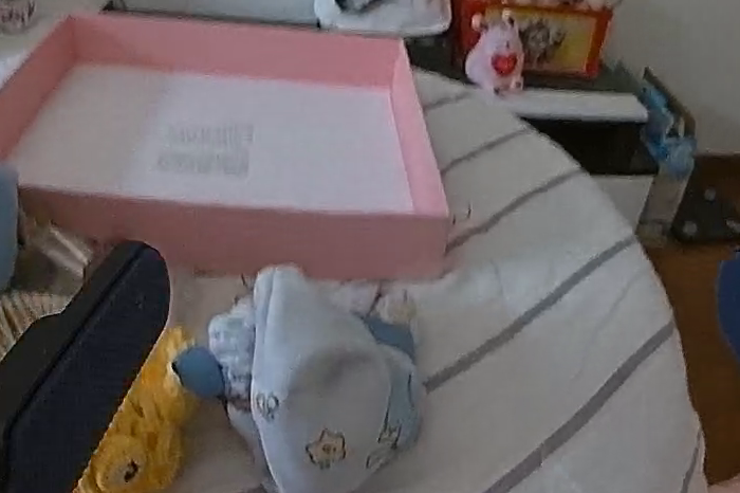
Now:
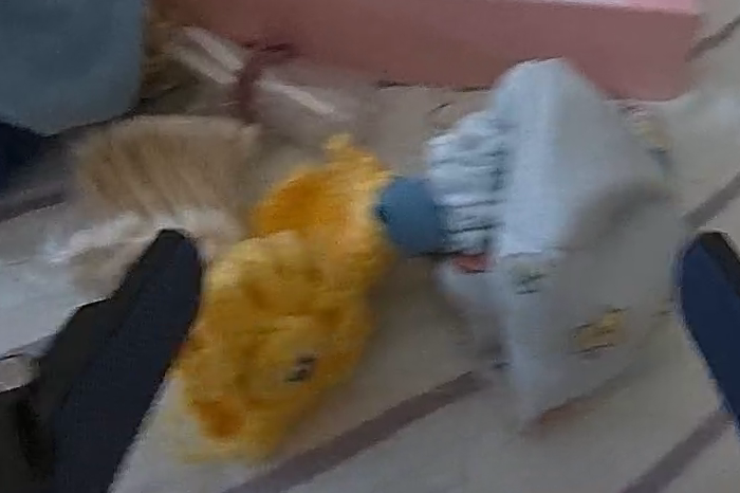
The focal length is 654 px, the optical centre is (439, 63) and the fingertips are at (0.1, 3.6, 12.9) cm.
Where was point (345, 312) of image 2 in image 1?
[161, 437]
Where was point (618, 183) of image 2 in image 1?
[328, 347]
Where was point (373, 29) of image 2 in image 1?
[192, 231]
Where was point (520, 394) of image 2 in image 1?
out of view
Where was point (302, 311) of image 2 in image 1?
[129, 433]
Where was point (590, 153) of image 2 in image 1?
[307, 328]
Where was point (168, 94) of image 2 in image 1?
[34, 277]
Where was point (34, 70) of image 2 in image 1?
out of view
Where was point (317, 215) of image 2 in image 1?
[140, 369]
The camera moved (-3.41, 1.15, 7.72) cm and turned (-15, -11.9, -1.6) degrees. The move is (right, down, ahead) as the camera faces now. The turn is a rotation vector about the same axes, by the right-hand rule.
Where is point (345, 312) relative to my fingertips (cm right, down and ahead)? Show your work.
Same point in image 1: (161, 437)
Lens distortion: too large to triangulate
Depth ≈ 16.2 cm
Right of the camera ≈ -2.5 cm
Down from the camera ≈ 6.6 cm
From the fingertips = (right, down, depth) - fingertips = (-2.5, 6.6, 16.2) - (0.1, 3.6, 12.9) = (-2.6, 3.0, 3.3) cm
Between the fingers? no
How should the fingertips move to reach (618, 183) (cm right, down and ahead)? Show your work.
Same point in image 1: (328, 347)
Lens distortion: too large to triangulate
Depth ≈ 13.6 cm
Right of the camera ≈ 3.9 cm
Down from the camera ≈ 2.6 cm
From the fingertips = (right, down, depth) - fingertips = (3.9, 2.6, 13.6) - (0.1, 3.6, 12.9) = (3.8, -1.0, 0.7) cm
Between the fingers? maybe
